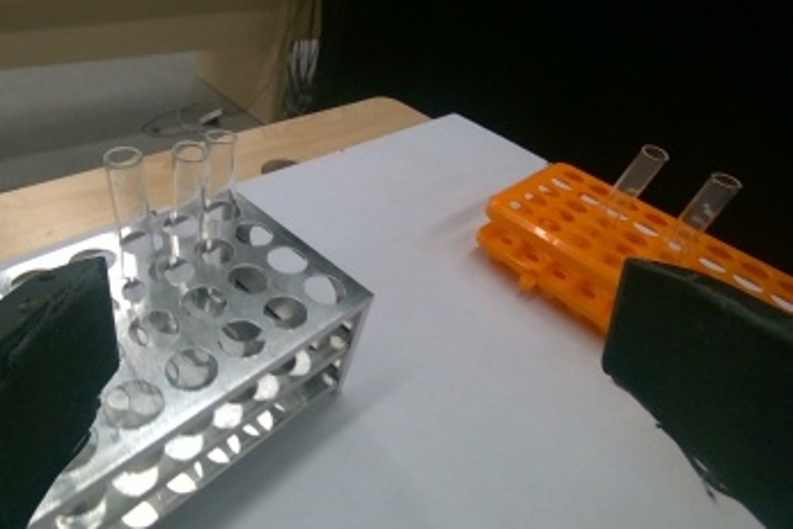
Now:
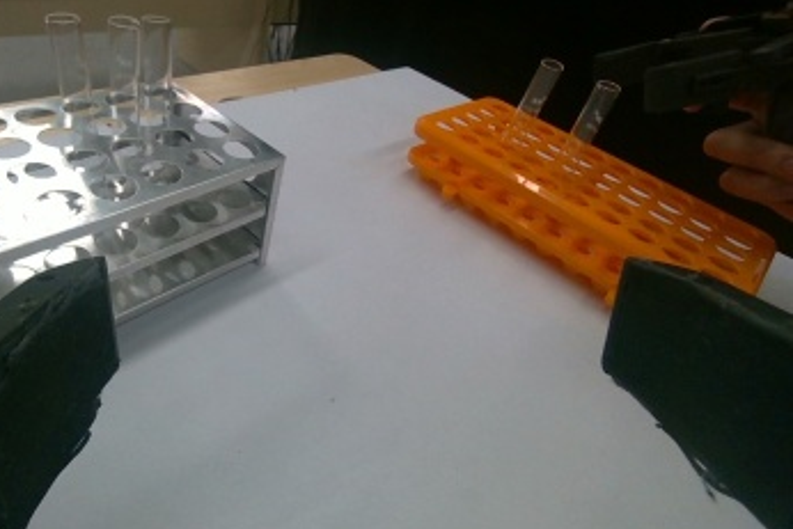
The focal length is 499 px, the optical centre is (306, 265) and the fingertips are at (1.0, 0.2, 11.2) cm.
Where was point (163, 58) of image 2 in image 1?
[226, 170]
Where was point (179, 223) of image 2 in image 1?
[259, 382]
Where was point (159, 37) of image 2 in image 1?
[223, 154]
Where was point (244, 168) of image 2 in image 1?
[332, 319]
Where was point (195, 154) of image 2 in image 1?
[275, 303]
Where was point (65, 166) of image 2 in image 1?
[135, 338]
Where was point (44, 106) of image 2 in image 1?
[103, 245]
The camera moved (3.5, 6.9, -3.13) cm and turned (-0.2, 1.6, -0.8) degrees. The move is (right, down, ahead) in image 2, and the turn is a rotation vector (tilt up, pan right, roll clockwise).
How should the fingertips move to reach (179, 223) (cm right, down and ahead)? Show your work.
In image 1: (259, 382)
Lens distortion: small
Without the rotation = (259, 382) rotated by (0.2, -1.6, 0.8) degrees = (243, 380)
Disparity in y = 380 - 223 = 157 px
Pixels from centre = 380 - 265 = 115 px
Depth = (focal length * move down - pixels from centre * move ahead) / disparity = (499 * 6.9 - 115 * (-3.13)) / 157 = (3443.1 - (-359.95)) / 157 = 3803.05 / 157 = 24.2 cm
Right of the camera = (x - centre x) * depth / focal length = (179 - 306) * 24.2 / 499 = -6.2 cm
Down from the camera = (y - centre y) * depth / focal length = (223 - 265) * 24.2 / 499 = -2.0 cm
From the fingertips = (right, down, depth) - fingertips = (-6.2, -2.0, 24.2) - (1.0, 0.2, 11.2) = (-7.2, -2.2, 13.0) cm
Between the fingers? no
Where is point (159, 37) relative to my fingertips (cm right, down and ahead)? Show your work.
In image 1: (223, 154)
Lens distortion: small
Without the rotation = (223, 154) rotated by (0.2, -1.6, 0.8) degrees = (210, 150)
Disparity in y = 150 - 37 = 113 px
Pixels from centre = 150 - 265 = -115 px
Depth = (focal length * move down - pixels from centre * move ahead) / disparity = (499 * 6.9 - (-115) * (-3.13)) / 113 = (3443.1 - 359.95) / 113 = 3083.15 / 113 = 27.3 cm
Right of the camera = (x - centre x) * depth / focal length = (159 - 306) * 27.3 / 499 = -8.0 cm
Down from the camera = (y - centre y) * depth / focal length = (37 - 265) * 27.3 / 499 = -12.5 cm
From the fingertips = (right, down, depth) - fingertips = (-8.0, -12.5, 27.3) - (1.0, 0.2, 11.2) = (-9.0, -12.7, 16.1) cm
Between the fingers? no
